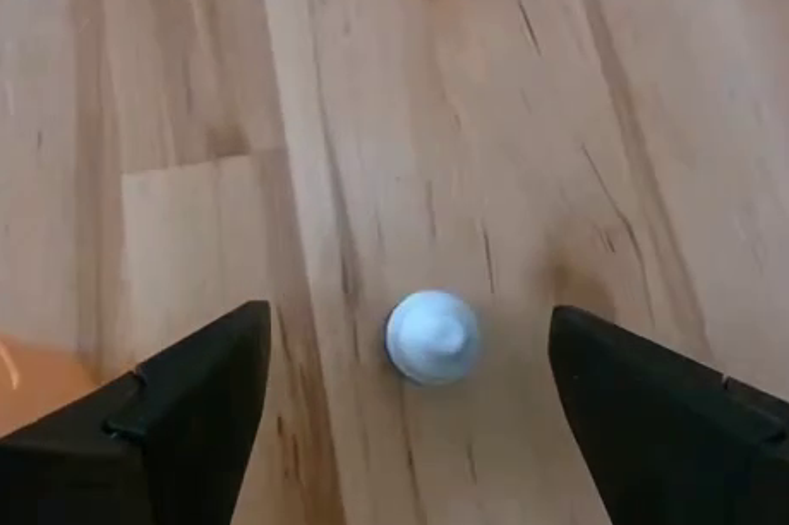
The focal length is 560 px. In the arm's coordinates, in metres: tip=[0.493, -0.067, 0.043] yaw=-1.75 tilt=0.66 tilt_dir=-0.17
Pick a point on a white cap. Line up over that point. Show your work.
White cap: pixel (433, 340)
Spot straight below the gripper: (422, 333)
Gap right in the image ≈ 0.002 m
Gap up in the image ≈ -0.003 m
Image right, in the arm's axes = (cos(yaw), sin(yaw)) = (cos(-1.75), sin(-1.75)) = (-0.178, -0.984)
Image up, in the arm's axes = (-sin(yaw), cos(yaw)) = (0.984, -0.178)
Move = gap right × image right + gap up × image up = 0.002 × (-0.178, -0.984) + (-0.003) × (0.984, -0.178) = (-0.003, -0.001) m
New position = tip + move = (0.493, -0.067) + (-0.003, -0.001) = (0.490, -0.068) m
Distance to move = √((-0.003)² + (-0.001)²) = 0.003 m
Lined up already (within 0.02 m)? 0.003 < 0.02, so yes
